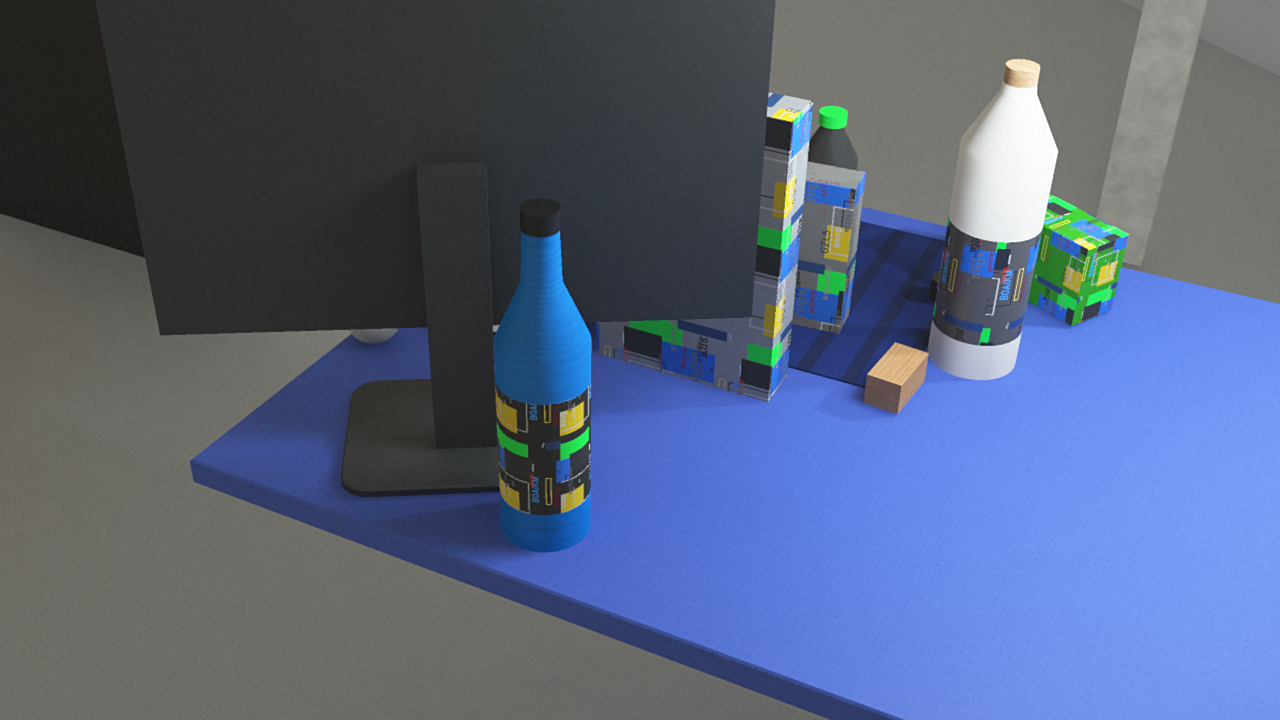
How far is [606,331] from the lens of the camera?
1.418 metres

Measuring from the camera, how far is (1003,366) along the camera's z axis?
1.412 metres

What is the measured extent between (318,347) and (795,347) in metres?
1.833

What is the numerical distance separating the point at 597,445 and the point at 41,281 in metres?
2.396

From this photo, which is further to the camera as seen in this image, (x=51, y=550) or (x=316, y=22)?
(x=51, y=550)

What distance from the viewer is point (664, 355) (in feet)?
4.594

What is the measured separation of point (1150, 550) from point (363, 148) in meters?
0.734

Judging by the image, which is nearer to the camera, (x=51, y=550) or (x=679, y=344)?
(x=679, y=344)

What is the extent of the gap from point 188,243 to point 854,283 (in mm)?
719

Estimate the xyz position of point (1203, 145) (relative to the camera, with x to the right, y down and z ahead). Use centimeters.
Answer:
(159.8, -60.8, 404.8)

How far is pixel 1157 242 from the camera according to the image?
3.557 meters

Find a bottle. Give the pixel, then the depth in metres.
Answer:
(993, 231), 1.324 metres

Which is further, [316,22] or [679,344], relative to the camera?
[679,344]

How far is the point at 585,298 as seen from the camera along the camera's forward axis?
1.242m

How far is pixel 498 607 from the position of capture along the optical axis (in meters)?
2.416

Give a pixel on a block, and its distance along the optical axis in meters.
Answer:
(895, 378), 1.349 meters

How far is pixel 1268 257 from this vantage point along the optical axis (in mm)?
3504

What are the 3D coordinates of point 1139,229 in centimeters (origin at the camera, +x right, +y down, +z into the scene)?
(119.0, -31.1, 340.0)

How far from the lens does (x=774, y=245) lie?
1.281 metres
